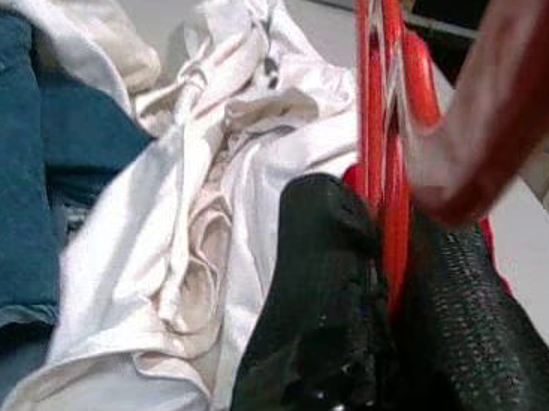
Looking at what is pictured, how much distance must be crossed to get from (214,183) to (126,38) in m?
0.170

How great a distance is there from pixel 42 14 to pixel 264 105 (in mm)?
133

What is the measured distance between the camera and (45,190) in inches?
10.86

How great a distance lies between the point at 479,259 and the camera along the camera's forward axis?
0.220 feet

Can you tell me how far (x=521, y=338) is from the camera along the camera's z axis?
0.060 meters

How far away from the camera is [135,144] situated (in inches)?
13.49

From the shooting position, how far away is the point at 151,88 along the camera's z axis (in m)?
0.440

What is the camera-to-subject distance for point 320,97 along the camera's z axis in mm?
311

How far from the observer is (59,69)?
1.163 ft

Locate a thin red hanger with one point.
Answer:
(370,27)

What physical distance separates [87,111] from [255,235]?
135 millimetres

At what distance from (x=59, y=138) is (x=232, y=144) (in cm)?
8.5

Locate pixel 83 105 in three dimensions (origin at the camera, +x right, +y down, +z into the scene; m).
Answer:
(-0.104, -0.055, 0.336)

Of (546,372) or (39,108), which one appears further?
(39,108)

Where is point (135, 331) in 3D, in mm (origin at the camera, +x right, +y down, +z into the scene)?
(-48, 44, 222)

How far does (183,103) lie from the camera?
0.345 meters

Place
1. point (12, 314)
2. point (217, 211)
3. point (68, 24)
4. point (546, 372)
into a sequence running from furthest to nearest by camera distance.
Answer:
point (68, 24) > point (217, 211) > point (12, 314) > point (546, 372)

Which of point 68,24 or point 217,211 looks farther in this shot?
point 68,24
